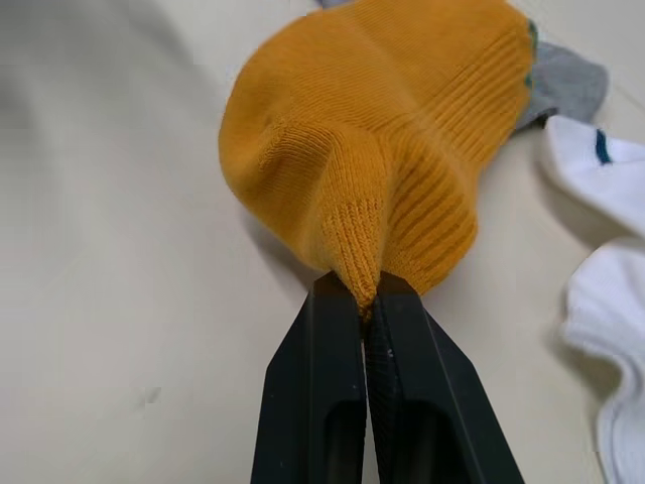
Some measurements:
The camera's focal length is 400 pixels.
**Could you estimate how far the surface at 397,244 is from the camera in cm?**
About 10.6 cm from the camera.

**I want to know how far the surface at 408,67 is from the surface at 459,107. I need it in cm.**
That's roughly 2.4 cm.

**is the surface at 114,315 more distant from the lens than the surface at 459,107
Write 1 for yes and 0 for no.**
0

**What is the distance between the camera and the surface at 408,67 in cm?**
Estimated at 13.7 cm.

